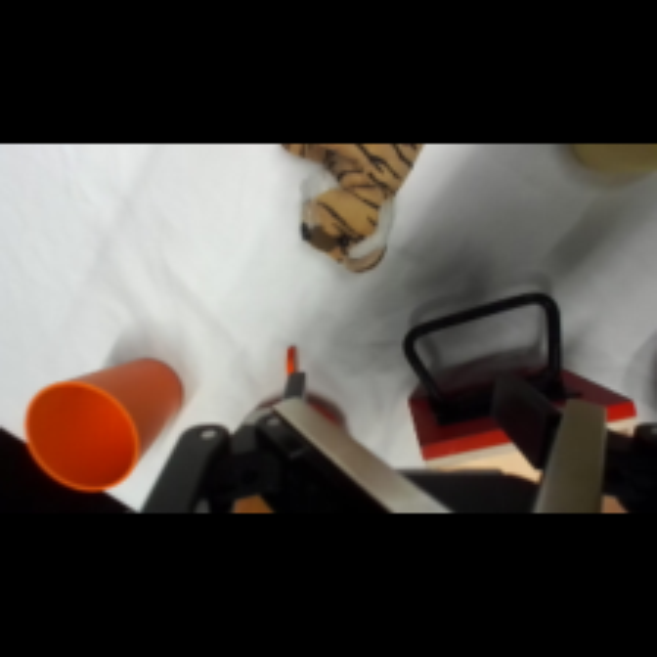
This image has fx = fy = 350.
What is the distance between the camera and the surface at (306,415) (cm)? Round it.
11 cm.
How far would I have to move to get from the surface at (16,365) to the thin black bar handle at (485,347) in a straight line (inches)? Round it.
16 in.
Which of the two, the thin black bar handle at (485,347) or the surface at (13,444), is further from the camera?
The surface at (13,444).
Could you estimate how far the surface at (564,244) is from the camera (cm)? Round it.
26 cm.
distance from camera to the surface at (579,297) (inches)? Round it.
10 in.
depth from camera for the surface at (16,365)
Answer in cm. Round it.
32 cm.
